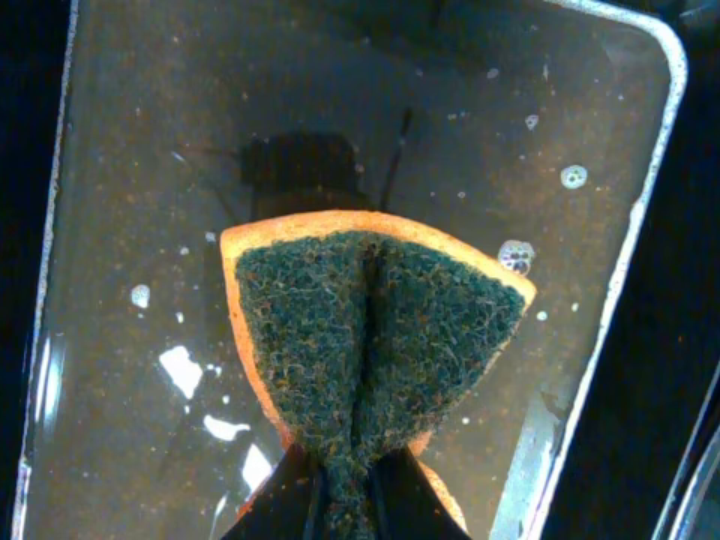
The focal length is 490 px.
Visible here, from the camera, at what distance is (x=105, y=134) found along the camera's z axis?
0.129 m

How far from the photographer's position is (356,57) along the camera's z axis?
0.441 feet

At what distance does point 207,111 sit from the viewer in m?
0.132

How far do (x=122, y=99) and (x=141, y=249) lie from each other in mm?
41

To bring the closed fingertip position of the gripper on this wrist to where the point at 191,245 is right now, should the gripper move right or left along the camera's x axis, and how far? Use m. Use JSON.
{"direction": "left", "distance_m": 0.045}

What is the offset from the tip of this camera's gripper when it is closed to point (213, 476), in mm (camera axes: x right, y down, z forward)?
(-43, 33, 60)

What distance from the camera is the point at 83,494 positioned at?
14.9cm

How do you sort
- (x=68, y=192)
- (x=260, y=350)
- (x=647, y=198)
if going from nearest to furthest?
(x=260, y=350), (x=68, y=192), (x=647, y=198)

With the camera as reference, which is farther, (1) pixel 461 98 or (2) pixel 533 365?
(2) pixel 533 365

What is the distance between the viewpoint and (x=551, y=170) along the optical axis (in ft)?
0.487

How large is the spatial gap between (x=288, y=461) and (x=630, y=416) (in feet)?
0.391

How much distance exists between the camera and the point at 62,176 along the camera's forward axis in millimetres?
129

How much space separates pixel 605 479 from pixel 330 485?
11.6 centimetres

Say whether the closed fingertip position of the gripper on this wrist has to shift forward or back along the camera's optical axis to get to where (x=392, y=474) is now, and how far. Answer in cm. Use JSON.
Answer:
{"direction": "back", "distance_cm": 2.6}

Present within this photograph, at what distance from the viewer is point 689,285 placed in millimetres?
137

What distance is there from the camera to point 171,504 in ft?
0.508

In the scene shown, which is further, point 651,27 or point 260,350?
point 651,27

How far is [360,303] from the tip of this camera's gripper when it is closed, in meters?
0.030

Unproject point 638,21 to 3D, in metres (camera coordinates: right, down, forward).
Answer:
(0.080, -0.072, 0.141)

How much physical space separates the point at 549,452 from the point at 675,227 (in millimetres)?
84

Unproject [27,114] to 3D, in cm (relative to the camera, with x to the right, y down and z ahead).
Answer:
(-8.0, -3.7, 11.3)

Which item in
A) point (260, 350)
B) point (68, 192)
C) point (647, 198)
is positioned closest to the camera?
point (260, 350)

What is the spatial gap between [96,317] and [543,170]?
139 millimetres

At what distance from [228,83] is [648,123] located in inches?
4.92

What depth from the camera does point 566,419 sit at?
0.167m

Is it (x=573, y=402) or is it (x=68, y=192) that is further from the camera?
(x=573, y=402)

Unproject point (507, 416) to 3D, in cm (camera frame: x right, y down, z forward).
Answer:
(4.9, 4.9, 16.4)
